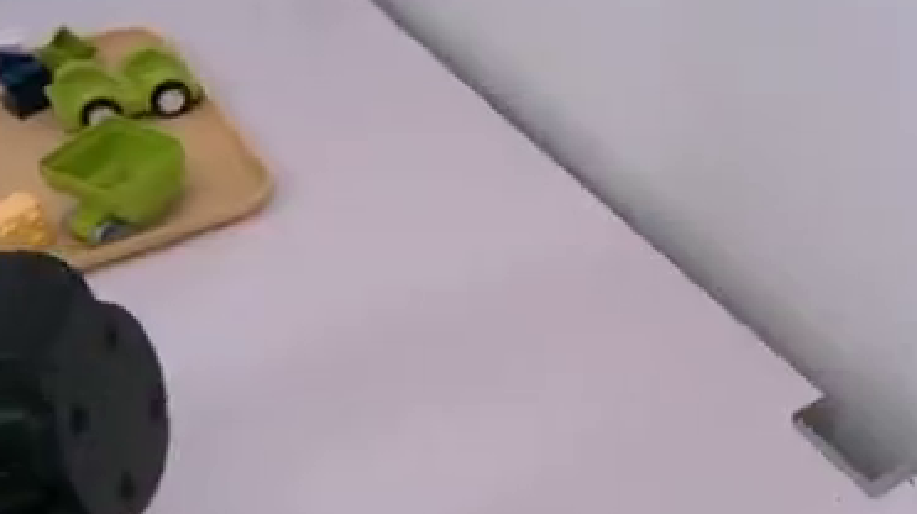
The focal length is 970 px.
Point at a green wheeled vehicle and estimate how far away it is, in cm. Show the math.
Position in the image: (122, 169)
Opposite edges: (75, 197), (182, 146)
Apparent size = √((182 − 75)² + (197 − 146)²) = 119 px
Physical size ≈ 6.9 cm
Distance from the camera = focal length × physical size / apparent size = 970 × 6.9 / 119 = 56.2 cm
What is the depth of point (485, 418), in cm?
52.5
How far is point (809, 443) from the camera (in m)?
0.53
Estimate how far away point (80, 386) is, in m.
0.23
